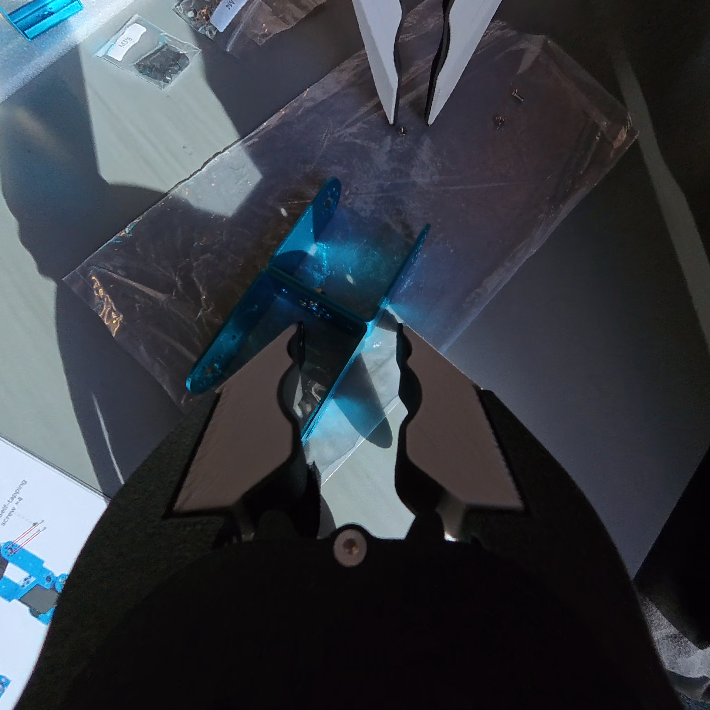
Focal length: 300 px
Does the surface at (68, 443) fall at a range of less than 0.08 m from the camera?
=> Nope.
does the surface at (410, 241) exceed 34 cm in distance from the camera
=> Nope.
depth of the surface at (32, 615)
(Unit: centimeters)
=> Approx. 12.6 cm.
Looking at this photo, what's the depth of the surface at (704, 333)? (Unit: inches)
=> Approx. 6.2 in.
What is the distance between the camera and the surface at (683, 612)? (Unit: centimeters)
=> Approx. 19.6 cm.
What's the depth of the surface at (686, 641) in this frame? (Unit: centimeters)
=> Approx. 22.6 cm.
